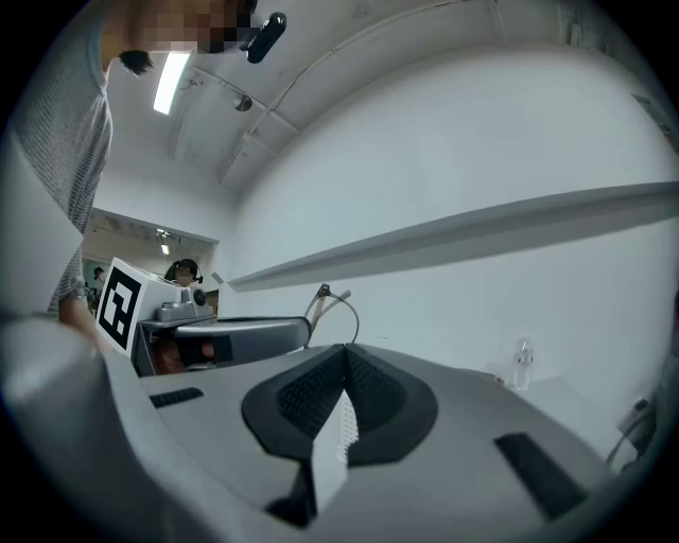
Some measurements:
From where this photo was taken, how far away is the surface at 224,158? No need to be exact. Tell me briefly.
Along the camera's viewing axis, the surface at 224,158 is 178 cm out.
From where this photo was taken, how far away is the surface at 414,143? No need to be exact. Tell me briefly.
Along the camera's viewing axis, the surface at 414,143 is 67 cm out.
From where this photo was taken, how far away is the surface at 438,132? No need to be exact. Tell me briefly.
Along the camera's viewing axis, the surface at 438,132 is 59 cm out.
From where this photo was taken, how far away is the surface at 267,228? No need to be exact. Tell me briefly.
Along the camera's viewing axis, the surface at 267,228 is 135 cm out.
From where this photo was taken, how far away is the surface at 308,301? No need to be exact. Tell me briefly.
Along the camera's viewing axis, the surface at 308,301 is 107 cm out.
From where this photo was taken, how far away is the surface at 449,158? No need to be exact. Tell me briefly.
Along the camera's viewing axis, the surface at 449,158 is 56 cm out.
